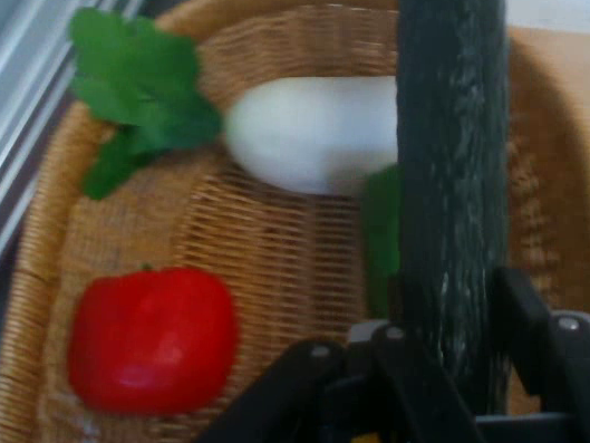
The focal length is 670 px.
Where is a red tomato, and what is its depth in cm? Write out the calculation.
Position in the image: (151, 338)
Edge pixels: (70, 342), (238, 342)
Apparent size = 238 − 70 = 168 px
Real size ≈ 7.1 cm
Distance = focal length × real size / apparent size = 670 × 7.1 / 168 = 28.3 cm
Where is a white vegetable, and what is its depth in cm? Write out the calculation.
Position in the image: (305, 136)
Edge pixels: (309, 77), (310, 193)
Apparent size = √((310 − 309)² + (193 − 77)²) = 116 px
Real size ≈ 5.7 cm
Distance = focal length × real size / apparent size = 670 × 5.7 / 116 = 32.9 cm
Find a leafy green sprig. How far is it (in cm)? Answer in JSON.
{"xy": [138, 96], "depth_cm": 33.5}
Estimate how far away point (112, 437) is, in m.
0.30
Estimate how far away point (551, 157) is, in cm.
30.8
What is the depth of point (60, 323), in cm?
30.2
